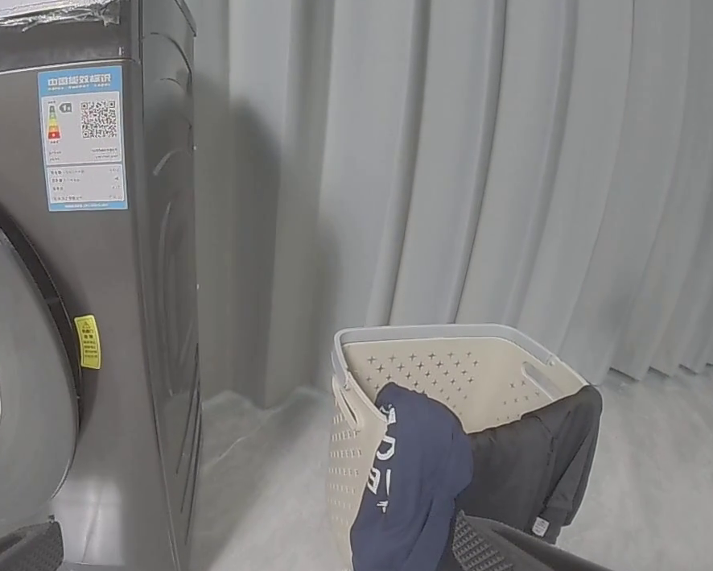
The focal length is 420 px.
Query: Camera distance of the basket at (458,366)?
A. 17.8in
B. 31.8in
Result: B. 31.8in
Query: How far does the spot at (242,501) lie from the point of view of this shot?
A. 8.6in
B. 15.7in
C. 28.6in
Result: C. 28.6in
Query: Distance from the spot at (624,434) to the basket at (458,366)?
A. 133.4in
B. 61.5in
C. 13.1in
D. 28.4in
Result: D. 28.4in
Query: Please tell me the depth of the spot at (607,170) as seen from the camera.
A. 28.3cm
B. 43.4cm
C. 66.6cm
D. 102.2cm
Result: D. 102.2cm
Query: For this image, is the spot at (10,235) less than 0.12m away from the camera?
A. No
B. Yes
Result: A. No
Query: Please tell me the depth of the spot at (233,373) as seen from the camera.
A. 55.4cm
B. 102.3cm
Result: B. 102.3cm
